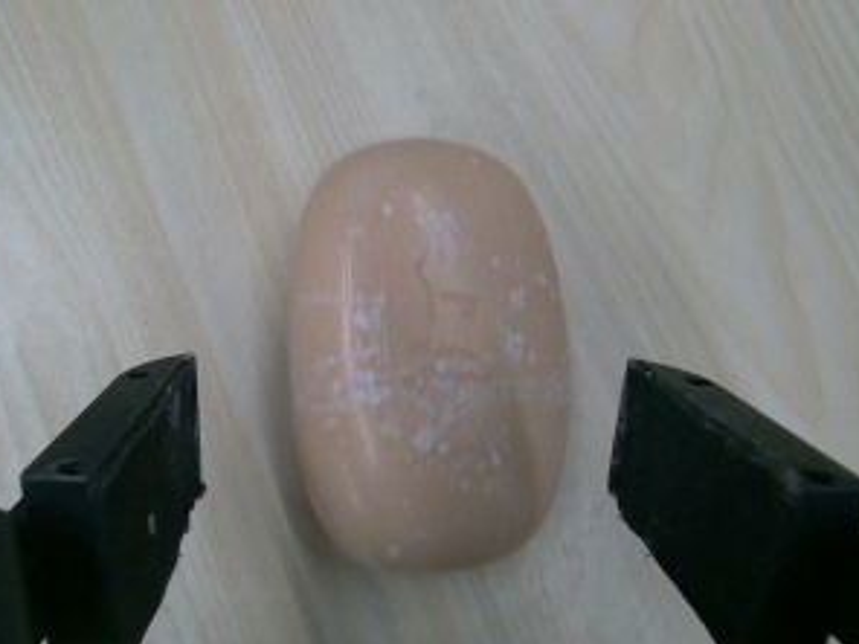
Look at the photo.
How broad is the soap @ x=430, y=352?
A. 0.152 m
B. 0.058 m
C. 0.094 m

B

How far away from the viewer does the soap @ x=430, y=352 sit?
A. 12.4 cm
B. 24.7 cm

A

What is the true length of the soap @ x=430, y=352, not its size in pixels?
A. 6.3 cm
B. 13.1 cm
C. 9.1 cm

C

